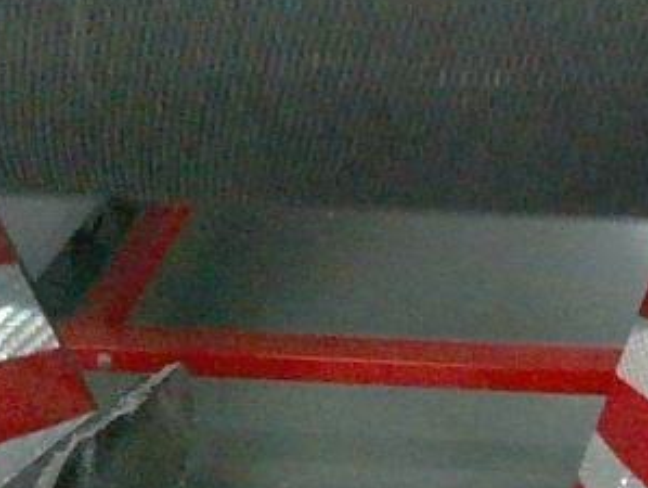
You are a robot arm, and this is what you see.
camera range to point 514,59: 11.5 cm
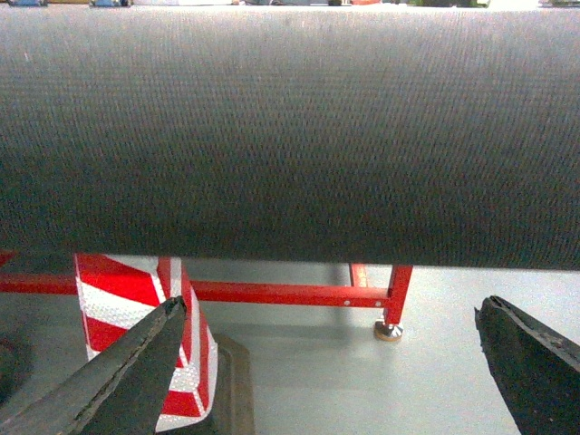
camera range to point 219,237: 12.5 cm
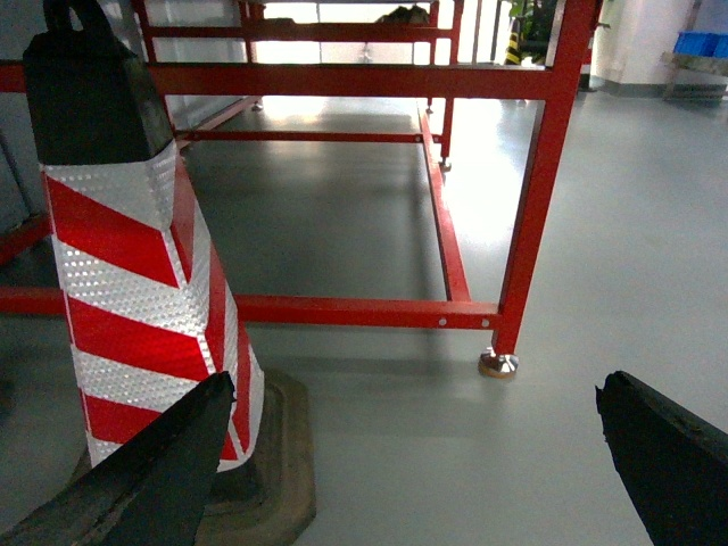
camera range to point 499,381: 90.8 cm
